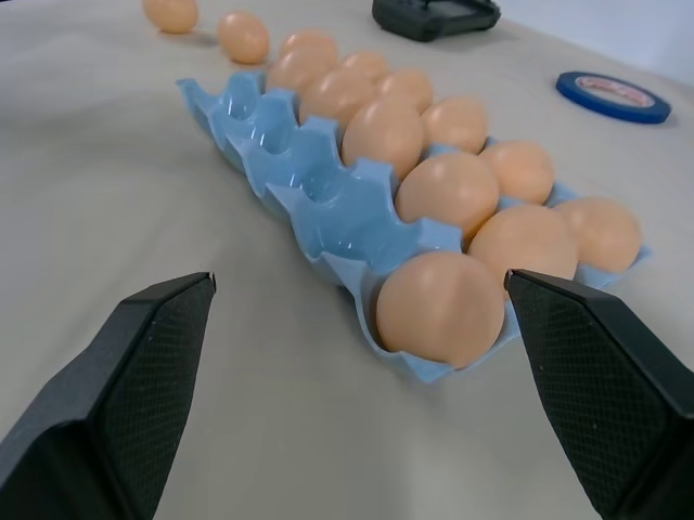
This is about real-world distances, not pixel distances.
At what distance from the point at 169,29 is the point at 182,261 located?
1.078 ft

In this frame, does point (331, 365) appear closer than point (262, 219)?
Yes

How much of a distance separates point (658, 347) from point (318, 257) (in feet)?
0.407

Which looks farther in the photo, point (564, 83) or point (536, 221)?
point (564, 83)

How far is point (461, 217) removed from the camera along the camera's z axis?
0.187 metres

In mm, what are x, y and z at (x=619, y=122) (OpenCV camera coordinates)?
(274, -135, 419)

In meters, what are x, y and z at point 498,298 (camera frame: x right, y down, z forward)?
(0.054, 0.013, 0.146)

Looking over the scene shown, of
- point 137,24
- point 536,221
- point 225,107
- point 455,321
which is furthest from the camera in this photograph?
point 137,24

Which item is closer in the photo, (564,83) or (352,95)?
(352,95)

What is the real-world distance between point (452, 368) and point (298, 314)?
0.214 ft

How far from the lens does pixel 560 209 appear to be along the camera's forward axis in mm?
203

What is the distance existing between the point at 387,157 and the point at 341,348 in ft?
0.332

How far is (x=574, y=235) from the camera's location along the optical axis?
188mm

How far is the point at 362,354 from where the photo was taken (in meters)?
0.165

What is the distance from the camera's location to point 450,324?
14.1cm

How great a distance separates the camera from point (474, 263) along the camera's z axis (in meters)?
0.153

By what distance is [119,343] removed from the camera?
0.211 feet

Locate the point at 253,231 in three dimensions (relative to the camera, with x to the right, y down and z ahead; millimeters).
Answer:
(-44, -14, 214)

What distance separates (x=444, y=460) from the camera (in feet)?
0.444

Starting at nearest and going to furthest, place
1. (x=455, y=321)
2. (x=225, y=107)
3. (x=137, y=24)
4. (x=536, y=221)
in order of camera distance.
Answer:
(x=455, y=321) → (x=536, y=221) → (x=225, y=107) → (x=137, y=24)

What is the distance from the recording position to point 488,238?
0.590 feet

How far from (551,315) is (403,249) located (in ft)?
0.310

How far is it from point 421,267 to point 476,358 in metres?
0.036
